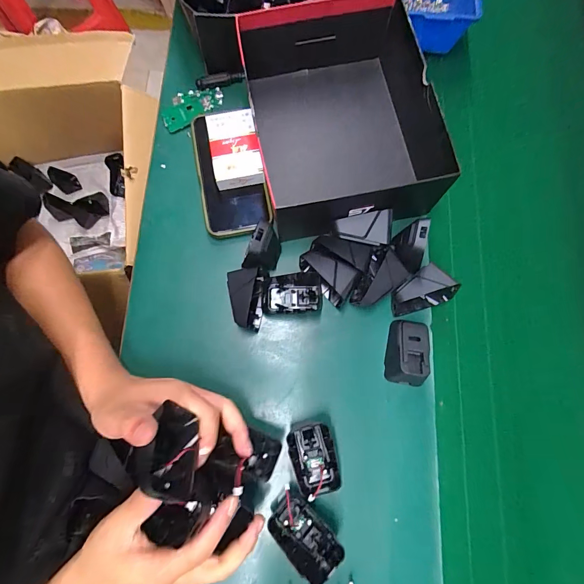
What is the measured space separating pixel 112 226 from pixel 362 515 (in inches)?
30.32

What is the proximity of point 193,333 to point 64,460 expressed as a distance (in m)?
0.158

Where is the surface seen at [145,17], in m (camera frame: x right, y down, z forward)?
(-0.656, -1.229, 1.520)

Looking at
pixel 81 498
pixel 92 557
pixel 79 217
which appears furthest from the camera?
pixel 79 217

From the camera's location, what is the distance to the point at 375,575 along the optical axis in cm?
33.4

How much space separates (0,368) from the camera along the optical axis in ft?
0.763

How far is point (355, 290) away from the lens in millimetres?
383

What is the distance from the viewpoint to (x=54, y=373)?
28.4 centimetres

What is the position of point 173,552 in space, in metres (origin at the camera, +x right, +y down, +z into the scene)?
(-0.091, 0.201, 0.261)

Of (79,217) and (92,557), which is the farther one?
(79,217)

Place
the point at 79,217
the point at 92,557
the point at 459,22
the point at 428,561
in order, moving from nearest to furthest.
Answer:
1. the point at 92,557
2. the point at 428,561
3. the point at 459,22
4. the point at 79,217

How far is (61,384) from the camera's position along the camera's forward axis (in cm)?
29.2

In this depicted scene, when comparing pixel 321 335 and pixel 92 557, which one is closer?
pixel 92 557

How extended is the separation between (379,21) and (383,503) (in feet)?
1.808

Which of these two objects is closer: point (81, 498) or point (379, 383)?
point (81, 498)

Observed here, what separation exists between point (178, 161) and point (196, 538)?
39.9 centimetres

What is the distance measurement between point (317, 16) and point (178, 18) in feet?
0.530

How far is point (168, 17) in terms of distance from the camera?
148.2cm

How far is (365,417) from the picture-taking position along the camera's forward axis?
1.206ft

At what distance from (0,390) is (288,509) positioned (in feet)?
0.875

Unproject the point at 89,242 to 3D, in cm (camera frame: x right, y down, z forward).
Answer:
(-46.8, -11.4, 78.2)

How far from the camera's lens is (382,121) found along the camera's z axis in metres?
0.430

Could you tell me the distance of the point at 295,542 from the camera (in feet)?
1.063
